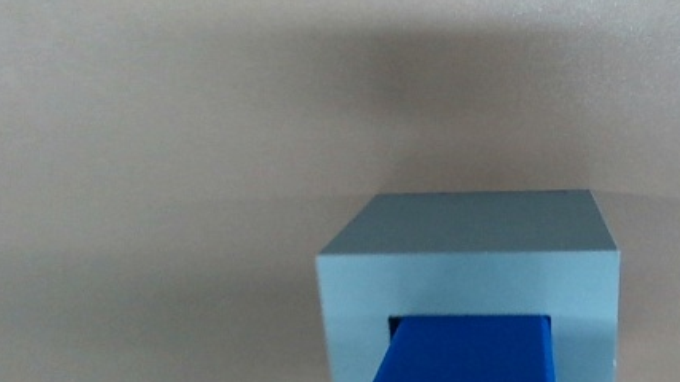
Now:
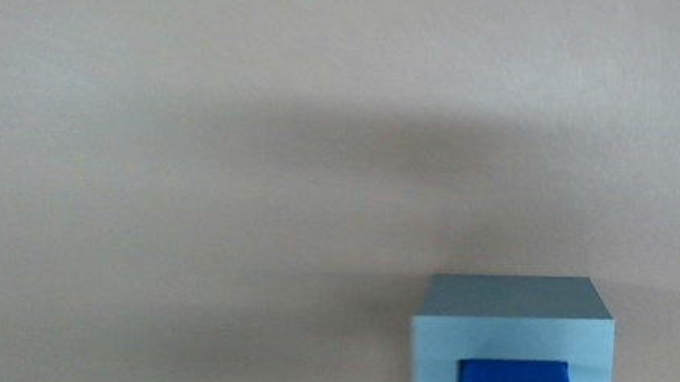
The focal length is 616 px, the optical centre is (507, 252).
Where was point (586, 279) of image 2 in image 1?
[585, 192]
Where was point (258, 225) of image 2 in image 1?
[132, 136]
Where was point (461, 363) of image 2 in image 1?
[391, 323]
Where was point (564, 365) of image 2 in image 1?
[545, 320]
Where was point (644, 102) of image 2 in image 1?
out of view
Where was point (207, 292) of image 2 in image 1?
[80, 230]
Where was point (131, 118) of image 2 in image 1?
out of view
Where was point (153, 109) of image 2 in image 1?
out of view
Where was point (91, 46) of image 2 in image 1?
out of view
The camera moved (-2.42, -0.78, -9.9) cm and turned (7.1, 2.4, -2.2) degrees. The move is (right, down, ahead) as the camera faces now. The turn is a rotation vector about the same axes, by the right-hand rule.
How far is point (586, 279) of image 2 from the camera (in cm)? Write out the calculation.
In image 1: (585, 192)
Lens distortion: small
Corrected for the turn = (585, 192) rotated by (-7.1, -2.4, 2.2) degrees = (559, 271)
Parallax in x = 559 - 586 = -27 px
Pixels from centre = 559 - 507 = 52 px
Depth = (focal length * move right - pixels from centre * move ahead) / parallax = (616 * (-2.42) - 52 * (-9.9)) / (-27) = (-1490.72 - (-514.8)) / (-27) = -975.92 / (-27) = 36.1 cm
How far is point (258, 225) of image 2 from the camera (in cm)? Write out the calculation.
In image 1: (132, 136)
Lens distortion: small
Corrected for the turn = (132, 136) rotated by (-7.1, -2.4, 2.2) degrees = (106, 197)
Parallax in x = 106 - 258 = -152 px
Pixels from centre = 106 - 507 = -401 px
Depth = (focal length * move right - pixels from centre * move ahead) / parallax = (616 * (-2.42) - (-401) * (-9.9)) / (-152) = (-1490.72 - 3969.9) / (-152) = -5460.62 / (-152) = 35.9 cm
